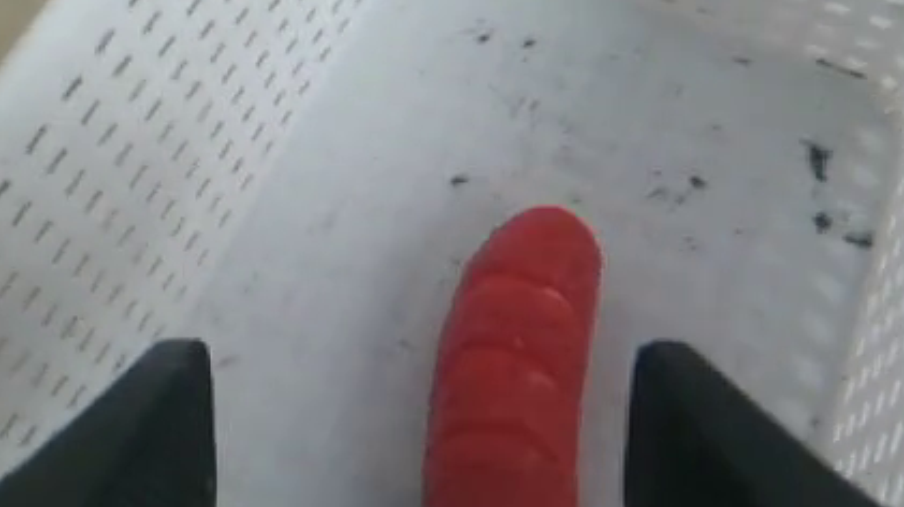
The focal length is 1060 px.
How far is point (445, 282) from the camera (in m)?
0.226
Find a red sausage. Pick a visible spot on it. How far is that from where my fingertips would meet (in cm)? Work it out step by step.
Where the fingertips would meet: at (429, 420), depth ≈ 12.0 cm
Red sausage: at (512, 402), depth ≈ 18.7 cm
Forward = object depth - fingertip depth = 18.7 - 12.0 = 6.7 cm
Right of the fingertips ≈ 1.5 cm
Down from the fingertips ≈ 1.6 cm
Distance = √(forward² + right² + down²) = √(6.7² + 1.5² + 1.6²) = 7.0 cm
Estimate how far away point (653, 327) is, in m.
0.218
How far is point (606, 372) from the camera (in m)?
0.214
